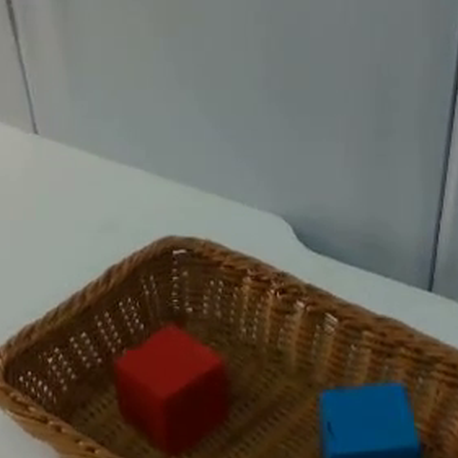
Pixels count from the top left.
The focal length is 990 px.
(1) If the blue cube at (370, 439) and the red cube at (171, 382) swapped places, which one would move leftward in the picture, the blue cube at (370, 439) or the red cube at (171, 382)?
Solution: the blue cube
(2) Suppose the blue cube at (370, 439) stays put and the red cube at (171, 382) gets nudged toward it. Seen from the camera, does the red cube at (171, 382) slide left or right?
Solution: right
